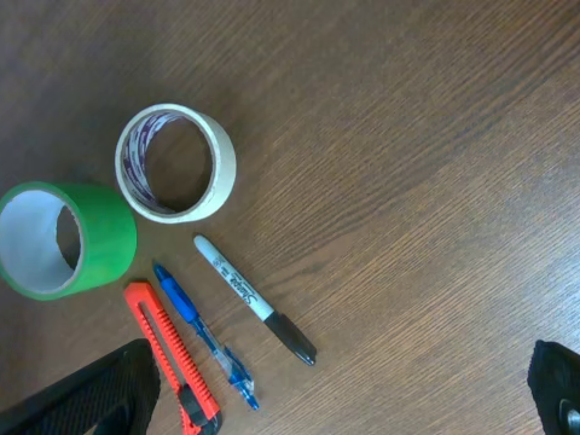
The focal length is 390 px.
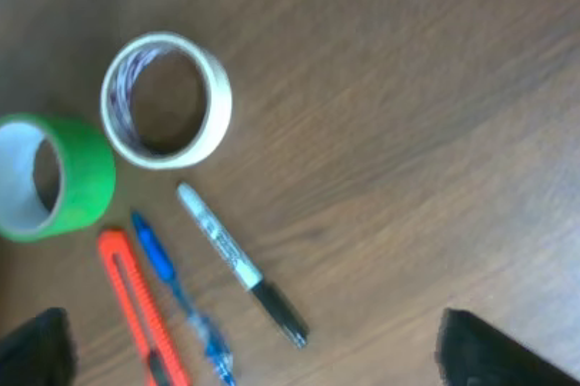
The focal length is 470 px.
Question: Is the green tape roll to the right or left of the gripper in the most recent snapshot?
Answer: left

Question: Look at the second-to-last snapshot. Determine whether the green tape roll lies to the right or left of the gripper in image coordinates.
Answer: left

